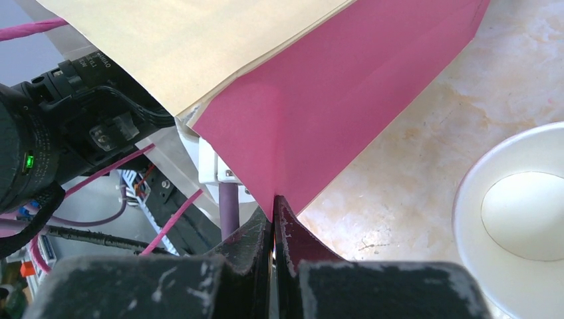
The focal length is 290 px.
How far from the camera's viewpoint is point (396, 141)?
0.945 feet

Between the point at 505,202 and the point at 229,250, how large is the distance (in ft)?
0.715

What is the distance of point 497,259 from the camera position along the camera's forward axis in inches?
7.36

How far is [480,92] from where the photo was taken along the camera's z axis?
253 millimetres

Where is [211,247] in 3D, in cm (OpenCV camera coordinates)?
(-9.9, 12.2, 40.5)

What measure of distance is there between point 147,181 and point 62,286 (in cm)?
50.5

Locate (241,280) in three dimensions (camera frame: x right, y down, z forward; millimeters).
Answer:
(-6, 17, 42)

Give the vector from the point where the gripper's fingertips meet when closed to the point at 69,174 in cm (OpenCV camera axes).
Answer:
(-11.7, -1.3, 1.3)

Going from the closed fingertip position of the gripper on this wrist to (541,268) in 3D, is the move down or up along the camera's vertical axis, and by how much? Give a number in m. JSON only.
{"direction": "down", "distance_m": 0.049}

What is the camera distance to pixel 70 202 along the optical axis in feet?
2.154

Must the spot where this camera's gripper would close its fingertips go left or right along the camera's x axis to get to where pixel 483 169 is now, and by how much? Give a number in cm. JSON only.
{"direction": "right", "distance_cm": 10.0}

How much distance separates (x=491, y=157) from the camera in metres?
0.130

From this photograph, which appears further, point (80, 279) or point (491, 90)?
point (491, 90)

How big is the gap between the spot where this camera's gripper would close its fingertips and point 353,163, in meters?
0.181

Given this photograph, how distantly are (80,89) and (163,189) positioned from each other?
338mm

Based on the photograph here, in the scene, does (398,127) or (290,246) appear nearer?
(290,246)

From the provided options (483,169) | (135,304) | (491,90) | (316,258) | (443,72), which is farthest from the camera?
(443,72)

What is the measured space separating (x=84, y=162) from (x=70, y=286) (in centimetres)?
15.9

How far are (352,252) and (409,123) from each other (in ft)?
0.473

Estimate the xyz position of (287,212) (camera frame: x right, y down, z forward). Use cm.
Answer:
(0.2, 2.1, 11.5)

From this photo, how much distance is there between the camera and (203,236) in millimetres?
415

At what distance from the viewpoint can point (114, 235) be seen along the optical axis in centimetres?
53.7

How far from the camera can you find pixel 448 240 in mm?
257

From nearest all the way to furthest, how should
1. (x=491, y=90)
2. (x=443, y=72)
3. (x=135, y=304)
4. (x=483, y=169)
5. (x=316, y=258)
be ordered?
(x=135, y=304) < (x=316, y=258) < (x=483, y=169) < (x=491, y=90) < (x=443, y=72)

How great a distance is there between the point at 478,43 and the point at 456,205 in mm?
200

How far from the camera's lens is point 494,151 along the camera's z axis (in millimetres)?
129
